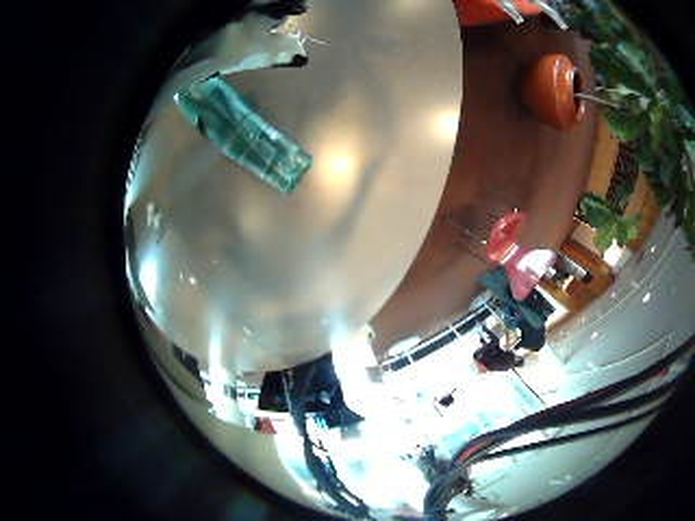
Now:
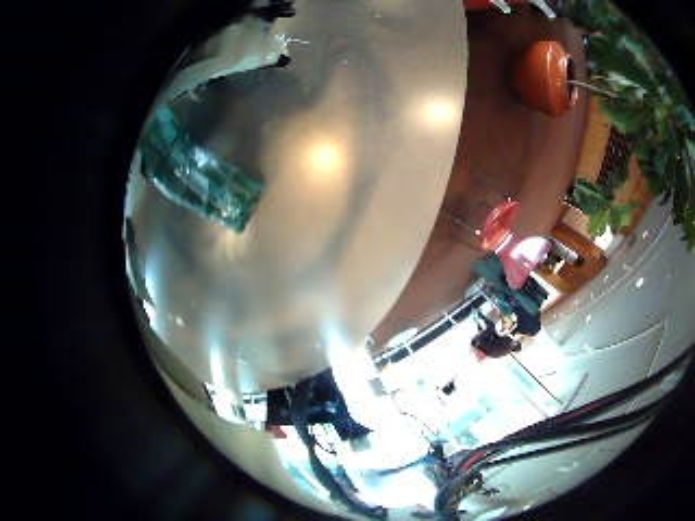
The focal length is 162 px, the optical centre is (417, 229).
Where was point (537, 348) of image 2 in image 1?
[540, 365]
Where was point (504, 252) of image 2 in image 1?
[510, 263]
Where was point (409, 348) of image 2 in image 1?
[410, 357]
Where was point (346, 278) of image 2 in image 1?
[357, 254]
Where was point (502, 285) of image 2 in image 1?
[507, 297]
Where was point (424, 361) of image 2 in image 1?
[425, 371]
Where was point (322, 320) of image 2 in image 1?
[331, 294]
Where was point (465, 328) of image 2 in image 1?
[468, 341]
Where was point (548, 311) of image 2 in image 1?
[553, 329]
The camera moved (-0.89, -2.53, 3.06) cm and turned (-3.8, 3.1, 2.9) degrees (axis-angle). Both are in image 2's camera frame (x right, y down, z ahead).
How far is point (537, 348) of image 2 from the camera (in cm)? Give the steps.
In image 1: (540, 365)
Lens distortion: too large to triangulate
Estimated depth ≈ 365.5 cm
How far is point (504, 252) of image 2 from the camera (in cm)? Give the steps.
In image 1: (510, 263)
Lens distortion: too large to triangulate
Estimated depth ≈ 118.9 cm
